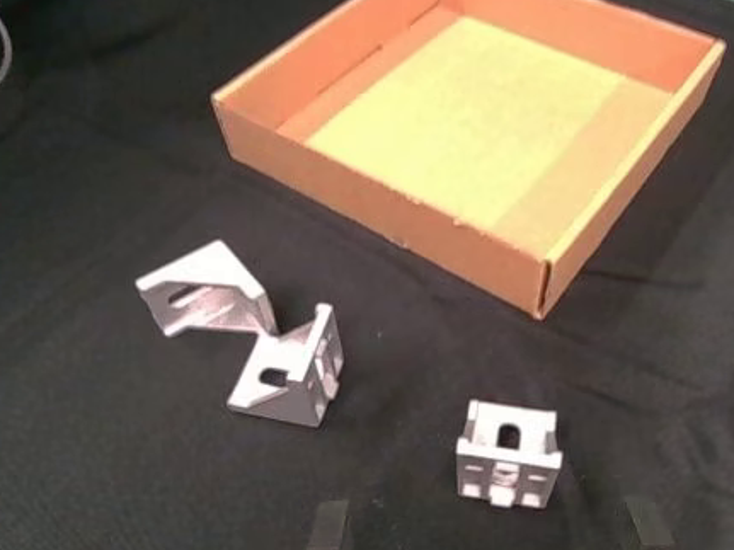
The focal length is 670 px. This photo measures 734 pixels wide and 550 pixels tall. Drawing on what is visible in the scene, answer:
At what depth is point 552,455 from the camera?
0.218 meters

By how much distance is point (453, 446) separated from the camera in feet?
0.870

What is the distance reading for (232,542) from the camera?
0.250 metres

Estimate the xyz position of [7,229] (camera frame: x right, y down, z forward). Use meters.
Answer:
(-0.183, -0.023, 0.363)

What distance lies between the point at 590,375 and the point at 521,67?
8.87 inches

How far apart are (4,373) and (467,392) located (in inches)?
7.92

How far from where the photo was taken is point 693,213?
0.334 metres

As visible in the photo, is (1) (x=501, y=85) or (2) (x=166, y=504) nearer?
(2) (x=166, y=504)

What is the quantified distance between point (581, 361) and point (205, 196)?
0.697 ft

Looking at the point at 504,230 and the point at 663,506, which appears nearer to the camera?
the point at 663,506

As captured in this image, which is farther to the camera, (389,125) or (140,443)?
(389,125)

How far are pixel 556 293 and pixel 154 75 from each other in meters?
0.296

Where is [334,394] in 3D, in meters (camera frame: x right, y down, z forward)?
(-0.013, 0.050, 0.283)

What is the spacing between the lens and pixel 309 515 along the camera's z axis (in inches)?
9.98

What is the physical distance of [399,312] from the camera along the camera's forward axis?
0.309m

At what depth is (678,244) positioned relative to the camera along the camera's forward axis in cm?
32.2

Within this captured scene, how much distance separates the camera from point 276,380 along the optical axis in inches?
11.53

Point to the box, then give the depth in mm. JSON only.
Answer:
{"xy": [387, 193], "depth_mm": 309}
